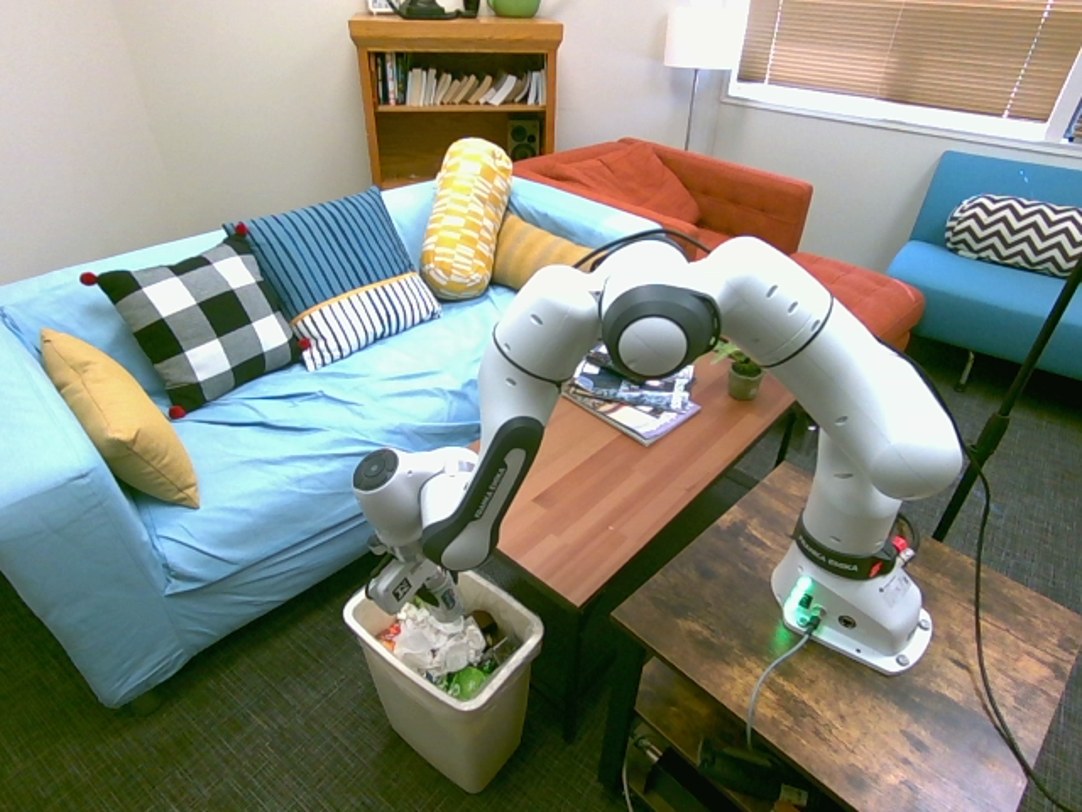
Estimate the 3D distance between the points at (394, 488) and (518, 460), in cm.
18.5
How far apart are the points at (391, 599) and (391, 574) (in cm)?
4.2
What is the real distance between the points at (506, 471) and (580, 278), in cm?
24.6
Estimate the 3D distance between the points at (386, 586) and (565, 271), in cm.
53.5
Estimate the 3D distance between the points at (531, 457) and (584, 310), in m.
0.192
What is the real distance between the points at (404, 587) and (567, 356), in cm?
47.2
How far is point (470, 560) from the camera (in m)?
0.877
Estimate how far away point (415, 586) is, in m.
1.041
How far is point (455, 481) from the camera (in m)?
0.905
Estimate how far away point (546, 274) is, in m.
0.760
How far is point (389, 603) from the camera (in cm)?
100.3
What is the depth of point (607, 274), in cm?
77.2
